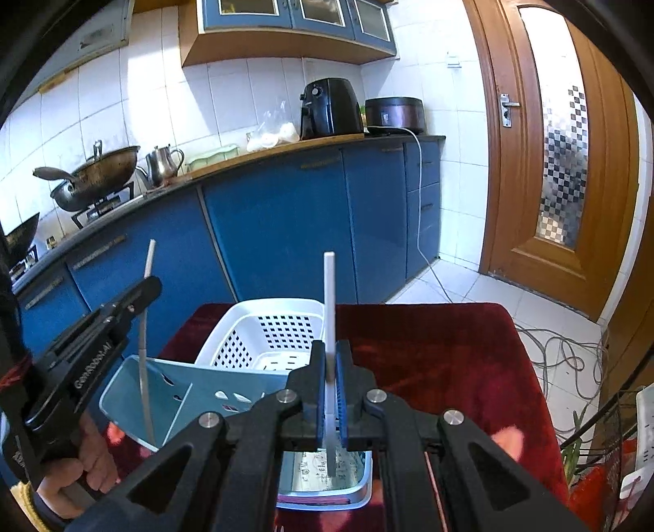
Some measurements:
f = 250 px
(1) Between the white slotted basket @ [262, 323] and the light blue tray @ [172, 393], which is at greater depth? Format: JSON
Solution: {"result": "white slotted basket"}
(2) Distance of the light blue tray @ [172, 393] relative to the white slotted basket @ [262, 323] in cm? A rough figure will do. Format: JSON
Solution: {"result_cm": 15}
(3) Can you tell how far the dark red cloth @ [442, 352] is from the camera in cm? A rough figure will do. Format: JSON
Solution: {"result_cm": 29}
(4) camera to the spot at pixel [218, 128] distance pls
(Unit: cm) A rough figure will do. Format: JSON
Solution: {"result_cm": 86}
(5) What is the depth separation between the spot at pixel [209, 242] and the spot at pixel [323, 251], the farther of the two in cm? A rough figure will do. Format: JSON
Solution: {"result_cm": 27}
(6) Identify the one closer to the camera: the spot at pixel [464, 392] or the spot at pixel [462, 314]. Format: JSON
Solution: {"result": "spot at pixel [464, 392]"}
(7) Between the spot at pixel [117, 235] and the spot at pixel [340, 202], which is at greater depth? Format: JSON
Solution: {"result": "spot at pixel [340, 202]"}
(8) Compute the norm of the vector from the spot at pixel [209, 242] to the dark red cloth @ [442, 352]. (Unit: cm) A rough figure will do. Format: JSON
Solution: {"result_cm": 55}
